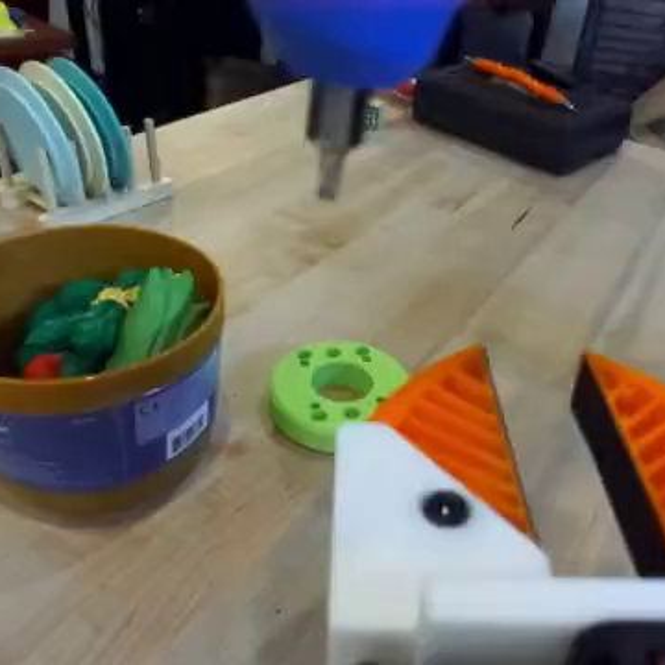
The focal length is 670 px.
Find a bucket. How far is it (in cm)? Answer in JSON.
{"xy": [89, 442], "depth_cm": 29.5}
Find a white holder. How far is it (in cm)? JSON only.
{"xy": [28, 187], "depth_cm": 59.0}
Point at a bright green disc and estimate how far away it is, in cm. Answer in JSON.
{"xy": [335, 377], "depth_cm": 42.9}
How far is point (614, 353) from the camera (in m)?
0.505
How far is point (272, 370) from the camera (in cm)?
44.7
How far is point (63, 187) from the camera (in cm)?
54.3
